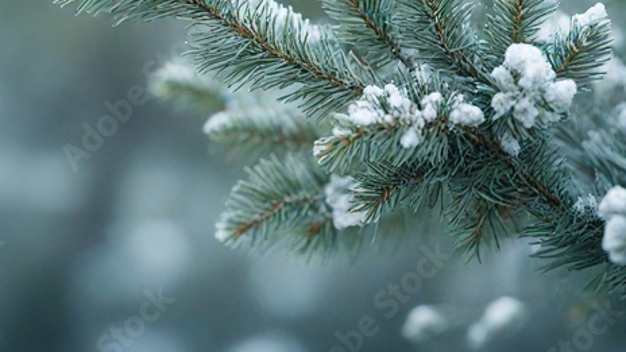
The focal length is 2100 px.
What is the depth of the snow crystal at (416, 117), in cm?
64.3
